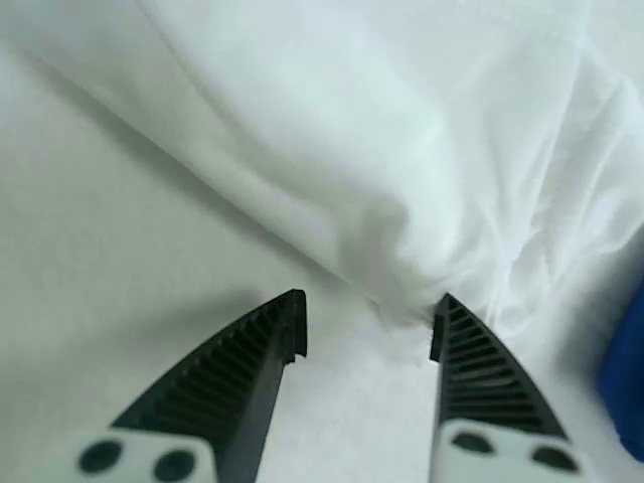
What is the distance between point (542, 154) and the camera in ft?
0.484

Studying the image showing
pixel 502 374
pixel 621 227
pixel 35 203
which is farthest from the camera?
pixel 621 227

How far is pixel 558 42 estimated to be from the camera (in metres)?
0.150

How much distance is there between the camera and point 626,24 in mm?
154

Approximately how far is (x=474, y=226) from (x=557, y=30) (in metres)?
0.073

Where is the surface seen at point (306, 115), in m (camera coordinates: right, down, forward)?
(-0.007, -0.036, 0.130)

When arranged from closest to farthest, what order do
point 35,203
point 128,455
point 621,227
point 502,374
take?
point 128,455 → point 502,374 → point 35,203 → point 621,227

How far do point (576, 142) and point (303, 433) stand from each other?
12.7cm

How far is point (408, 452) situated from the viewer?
0.458ft

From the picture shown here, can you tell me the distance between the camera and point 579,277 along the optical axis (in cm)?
15.0

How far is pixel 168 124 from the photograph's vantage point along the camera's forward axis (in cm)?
12.6

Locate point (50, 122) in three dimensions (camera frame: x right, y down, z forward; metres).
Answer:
(-0.076, -0.032, 0.123)

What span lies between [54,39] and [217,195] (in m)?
0.060

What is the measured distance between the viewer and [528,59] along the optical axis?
147mm

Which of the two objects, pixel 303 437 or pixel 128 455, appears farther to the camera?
pixel 303 437

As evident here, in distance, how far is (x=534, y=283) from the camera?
5.77 inches

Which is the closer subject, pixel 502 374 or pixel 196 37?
pixel 502 374

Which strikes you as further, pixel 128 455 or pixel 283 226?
pixel 283 226

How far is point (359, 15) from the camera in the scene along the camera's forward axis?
13.8 centimetres

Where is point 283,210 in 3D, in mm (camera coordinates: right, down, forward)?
(-14, -9, 131)

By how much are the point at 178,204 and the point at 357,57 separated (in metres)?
0.069

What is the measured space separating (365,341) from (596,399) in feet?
0.268
